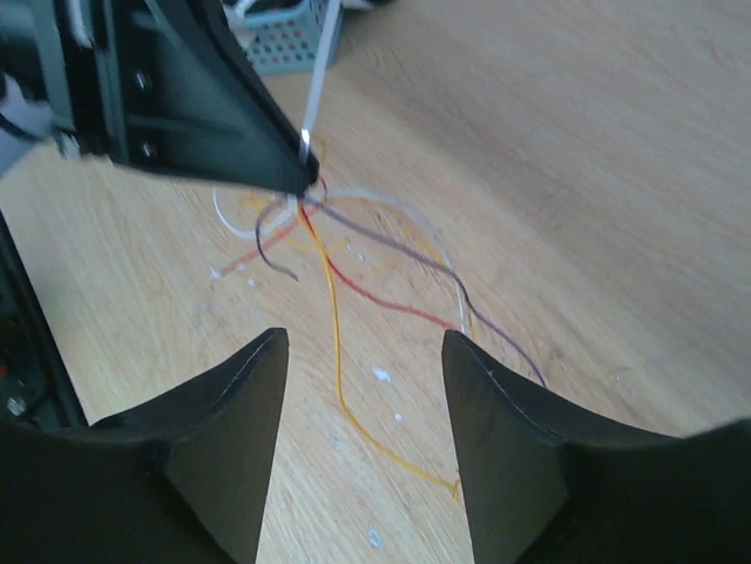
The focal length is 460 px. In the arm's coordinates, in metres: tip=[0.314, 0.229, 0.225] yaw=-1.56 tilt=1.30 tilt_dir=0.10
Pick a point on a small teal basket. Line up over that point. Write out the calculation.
Small teal basket: pixel (288, 34)
Spot straight below the gripper: (469, 420)
Gap right in the image ≈ -0.141 m
Gap up in the image ≈ 0.374 m
Image right, in the arm's axes = (cos(yaw), sin(yaw)) = (cos(-1.56), sin(-1.56)) = (0.011, -1.000)
Image up, in the arm's axes = (-sin(yaw), cos(yaw)) = (1.000, 0.011)
Move = gap right × image right + gap up × image up = -0.141 × (0.011, -1.000) + 0.374 × (1.000, 0.011) = (0.372, 0.145) m
Target = tip + move = (0.314, 0.229) + (0.372, 0.145) = (0.686, 0.374) m
Distance to move = √(0.372² + 0.145²) = 0.399 m
Lined up to begin with (within 0.02 m)? 0.399 ≥ 0.02, so no
